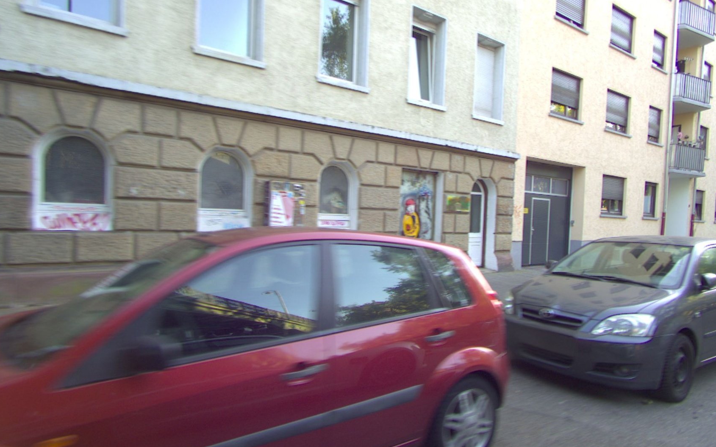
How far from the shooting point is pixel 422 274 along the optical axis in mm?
2594

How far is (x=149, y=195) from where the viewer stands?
6.23m

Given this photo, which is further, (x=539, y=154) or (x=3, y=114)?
(x=539, y=154)

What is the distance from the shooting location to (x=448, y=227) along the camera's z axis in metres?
10.1

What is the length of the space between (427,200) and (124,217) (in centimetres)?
656

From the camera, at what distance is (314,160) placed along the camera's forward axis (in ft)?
26.0

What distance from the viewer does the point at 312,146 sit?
784 cm

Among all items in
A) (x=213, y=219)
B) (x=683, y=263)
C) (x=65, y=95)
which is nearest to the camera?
(x=683, y=263)

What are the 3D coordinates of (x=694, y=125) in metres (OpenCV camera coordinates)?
(15.00, -4.23, 19.16)

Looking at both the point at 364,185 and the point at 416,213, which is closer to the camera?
the point at 364,185

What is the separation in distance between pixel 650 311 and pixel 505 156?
7.92 meters

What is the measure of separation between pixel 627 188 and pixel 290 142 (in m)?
13.6

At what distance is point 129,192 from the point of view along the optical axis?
6.09 m

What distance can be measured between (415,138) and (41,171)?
6.74 m

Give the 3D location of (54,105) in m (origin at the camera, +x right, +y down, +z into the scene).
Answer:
(-4.10, -1.53, 5.51)

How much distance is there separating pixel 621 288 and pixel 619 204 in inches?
513

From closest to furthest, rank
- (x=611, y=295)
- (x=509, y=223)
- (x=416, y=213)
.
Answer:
(x=611, y=295) → (x=416, y=213) → (x=509, y=223)

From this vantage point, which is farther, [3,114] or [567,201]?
[567,201]

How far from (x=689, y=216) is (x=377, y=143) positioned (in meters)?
17.8

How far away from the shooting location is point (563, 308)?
4.06 meters

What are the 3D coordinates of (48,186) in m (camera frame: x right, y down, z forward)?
(-4.38, -0.50, 5.77)

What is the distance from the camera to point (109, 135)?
19.5ft

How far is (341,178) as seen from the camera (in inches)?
349
